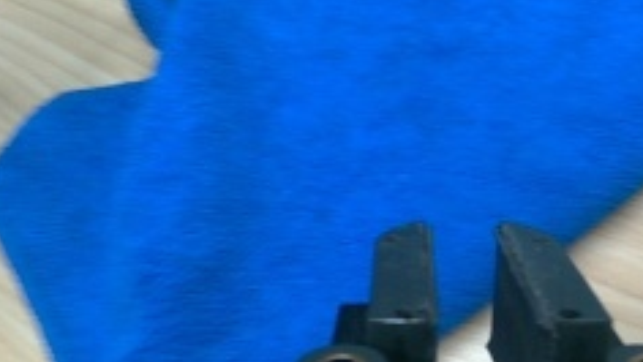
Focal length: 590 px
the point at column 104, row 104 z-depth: 23.2 cm.
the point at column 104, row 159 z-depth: 21.2 cm.
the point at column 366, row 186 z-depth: 17.9 cm.
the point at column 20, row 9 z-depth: 31.7 cm.
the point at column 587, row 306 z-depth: 6.9 cm.
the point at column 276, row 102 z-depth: 21.5 cm.
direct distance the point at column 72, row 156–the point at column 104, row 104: 2.6 cm.
